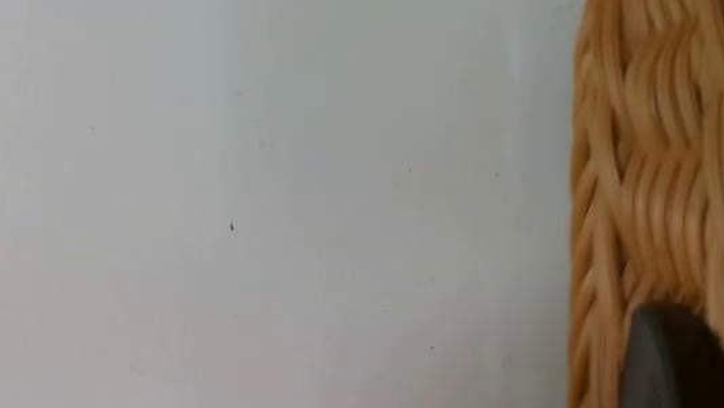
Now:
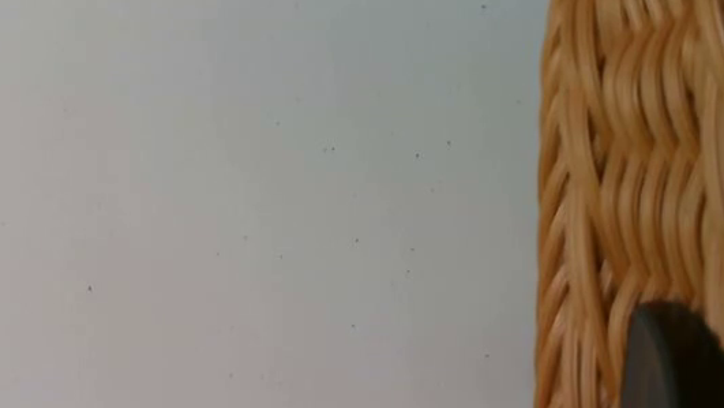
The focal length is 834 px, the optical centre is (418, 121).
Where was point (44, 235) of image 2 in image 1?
[154, 148]
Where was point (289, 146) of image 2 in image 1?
[498, 11]
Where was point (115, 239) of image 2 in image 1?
[258, 153]
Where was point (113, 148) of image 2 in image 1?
[249, 12]
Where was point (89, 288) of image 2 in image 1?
[225, 228]
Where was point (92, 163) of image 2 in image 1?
[218, 36]
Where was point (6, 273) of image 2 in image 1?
[101, 208]
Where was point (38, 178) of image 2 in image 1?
[141, 59]
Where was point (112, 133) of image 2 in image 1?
out of view
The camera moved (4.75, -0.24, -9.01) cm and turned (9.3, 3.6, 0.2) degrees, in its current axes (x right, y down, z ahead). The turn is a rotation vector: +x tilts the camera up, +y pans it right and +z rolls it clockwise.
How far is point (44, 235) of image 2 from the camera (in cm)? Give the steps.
Match in image 1: (154, 148)
Lens distortion: small
With the camera's turn undone = (154, 148) rotated by (-9.3, -3.6, -0.2) degrees = (90, 289)
Parallax in y = 289 − 235 = 54 px
Pixels from centre = 289 − 121 = 168 px
Depth = (focal length × move down − pixels from centre × move ahead) ÷ parallax = (834 × (-0.24) − 168 × (-9.01)) ÷ 54 = (-200.16 − (-1513.68)) ÷ 54 = 1313.52 ÷ 54 = 24.3 cm
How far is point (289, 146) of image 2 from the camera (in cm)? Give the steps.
Match in image 1: (498, 11)
Lens distortion: small
With the camera's turn undone = (498, 11) rotated by (-9.3, -3.6, -0.2) degrees = (445, 147)
Parallax in x = 445 − 289 = 156 px
Pixels from centre = 445 − 418 = 27 px
Depth = (focal length × move right − pixels from centre × move ahead) ÷ parallax = (834 × 4.75 − 27 × (-9.01)) ÷ 156 = (3961.5 − (-243.27)) ÷ 156 = 4204.77 ÷ 156 = 27.0 cm
